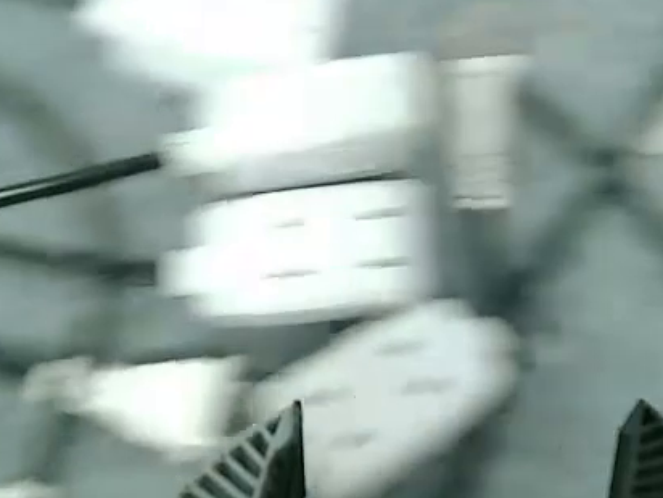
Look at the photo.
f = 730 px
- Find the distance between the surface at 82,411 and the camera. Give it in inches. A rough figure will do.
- about 6 inches
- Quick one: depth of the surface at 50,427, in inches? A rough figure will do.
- about 6 inches
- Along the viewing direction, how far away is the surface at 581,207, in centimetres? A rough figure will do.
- about 17 centimetres
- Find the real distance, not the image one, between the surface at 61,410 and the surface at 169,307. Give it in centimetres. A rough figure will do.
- about 3 centimetres
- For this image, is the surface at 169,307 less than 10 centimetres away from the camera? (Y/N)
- N
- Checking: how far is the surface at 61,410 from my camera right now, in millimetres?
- about 152 millimetres
